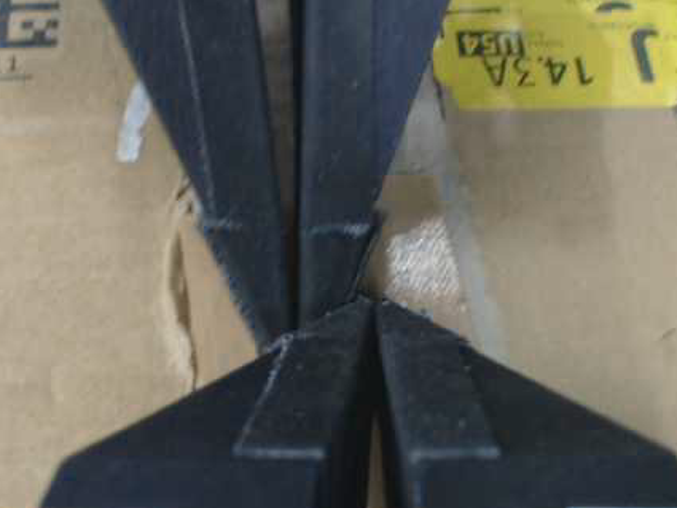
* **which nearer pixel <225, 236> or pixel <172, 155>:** pixel <225, 236>
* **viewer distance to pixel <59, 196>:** 19 centimeters
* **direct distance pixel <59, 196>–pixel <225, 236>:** 5 centimeters
